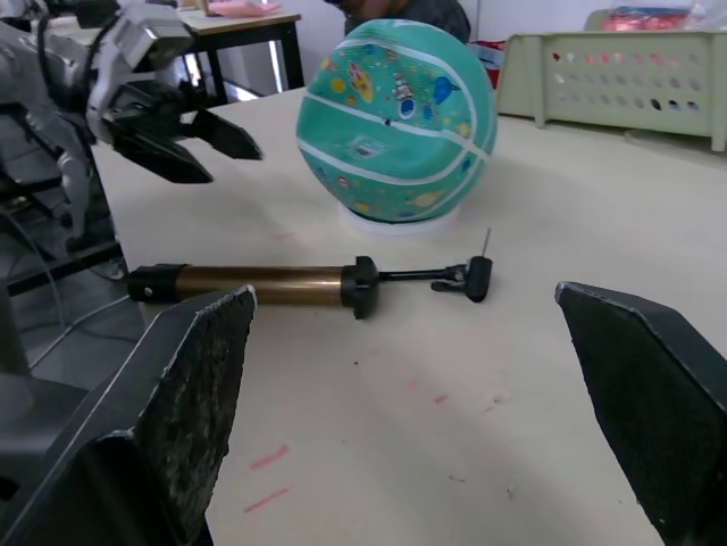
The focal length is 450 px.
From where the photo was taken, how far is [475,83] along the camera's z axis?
1.085 feet

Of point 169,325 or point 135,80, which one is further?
point 135,80

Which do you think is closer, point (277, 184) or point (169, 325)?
point (169, 325)

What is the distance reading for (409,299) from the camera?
0.312 m

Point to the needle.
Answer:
[485, 243]

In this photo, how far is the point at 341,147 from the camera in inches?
14.59

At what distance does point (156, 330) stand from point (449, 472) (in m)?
0.179

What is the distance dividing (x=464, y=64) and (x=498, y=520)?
29.7 cm

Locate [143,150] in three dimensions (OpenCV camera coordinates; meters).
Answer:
(-0.162, -0.087, 0.327)

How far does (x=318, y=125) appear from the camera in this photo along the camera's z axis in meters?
0.381

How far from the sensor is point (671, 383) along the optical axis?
65 mm

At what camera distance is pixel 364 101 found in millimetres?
369

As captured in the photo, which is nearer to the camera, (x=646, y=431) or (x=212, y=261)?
(x=646, y=431)

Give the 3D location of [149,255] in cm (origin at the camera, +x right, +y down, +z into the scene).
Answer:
(-18.3, -1.2, 38.1)

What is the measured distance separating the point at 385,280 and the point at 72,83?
0.938ft

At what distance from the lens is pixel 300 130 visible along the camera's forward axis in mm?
383

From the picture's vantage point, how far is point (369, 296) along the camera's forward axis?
297 millimetres

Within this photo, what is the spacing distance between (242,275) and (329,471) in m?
0.160
